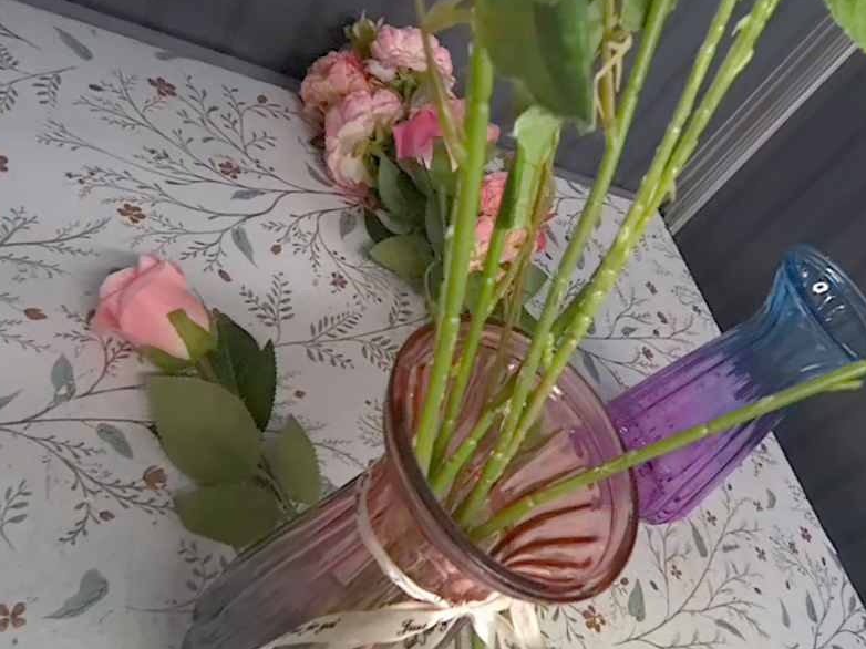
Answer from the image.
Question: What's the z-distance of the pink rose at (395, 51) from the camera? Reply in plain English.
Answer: 59.5 centimeters, roughly.

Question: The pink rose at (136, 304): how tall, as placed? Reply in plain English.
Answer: It's 4.8 centimeters tall.

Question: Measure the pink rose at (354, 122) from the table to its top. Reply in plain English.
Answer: I'd say 6.8 centimeters.

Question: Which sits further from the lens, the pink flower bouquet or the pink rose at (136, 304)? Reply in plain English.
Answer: Looks like the pink flower bouquet.

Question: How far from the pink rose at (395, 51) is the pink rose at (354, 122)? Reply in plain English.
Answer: About 7.4 centimeters apart.

